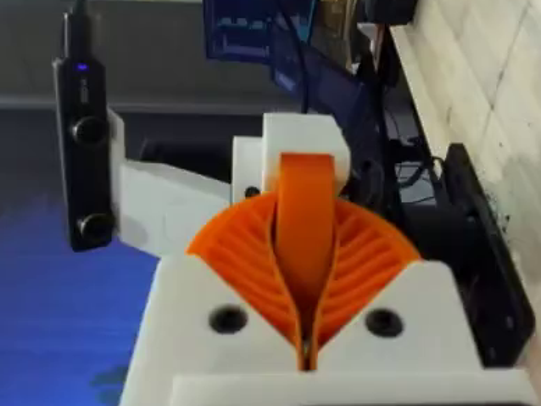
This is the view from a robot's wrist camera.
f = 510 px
- Does the gap between the lens and point (x=290, y=131) exceed 0.1m?
(1) Yes
(2) No
- 1
- Is point (x=211, y=129) more distant from the camera than 2m?
(1) Yes
(2) No
- 1
- depth from camera for point (x=409, y=57)
(1) 1.46m
(2) 0.67m
- 2
- Point (x=46, y=147) is further than point (x=117, y=335) by how much?
(1) 1.44m
(2) 0.76m
- 2
- What's the z-distance of point (x=23, y=177) from the camera?
(1) 0.70m
(2) 0.34m
(3) 1.46m
(4) 3.04m
- 4
- Checking: how far is point (x=222, y=113) from my camera right now?
(1) 9.93m
(2) 3.23m
(3) 5.67m
- 2
